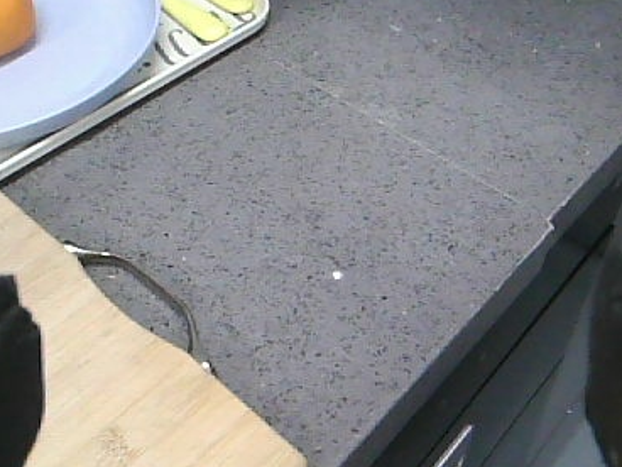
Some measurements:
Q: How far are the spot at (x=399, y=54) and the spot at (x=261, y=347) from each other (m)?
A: 0.244m
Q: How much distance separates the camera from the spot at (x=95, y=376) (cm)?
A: 37.5cm
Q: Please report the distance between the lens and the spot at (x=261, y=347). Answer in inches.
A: 15.9in
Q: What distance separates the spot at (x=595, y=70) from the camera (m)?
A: 0.540m
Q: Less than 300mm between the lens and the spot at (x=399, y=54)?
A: No
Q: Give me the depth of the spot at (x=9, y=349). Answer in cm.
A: 9.5cm
